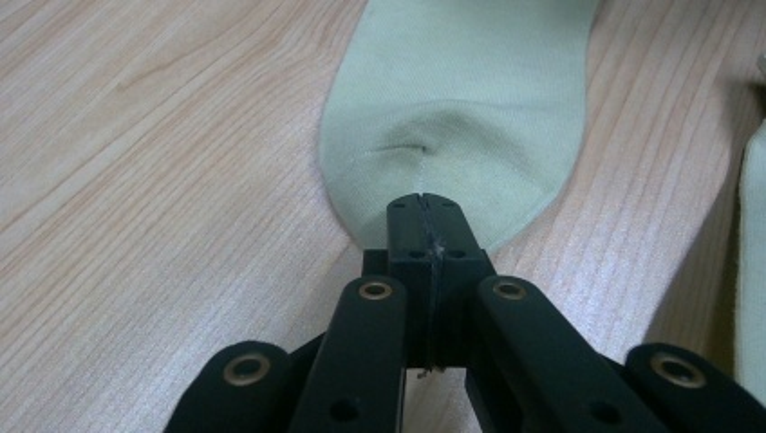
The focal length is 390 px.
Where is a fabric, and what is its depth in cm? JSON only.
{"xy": [454, 118], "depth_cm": 11.2}
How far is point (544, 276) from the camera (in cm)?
11.0
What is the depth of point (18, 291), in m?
0.11
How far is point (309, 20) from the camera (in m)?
0.15
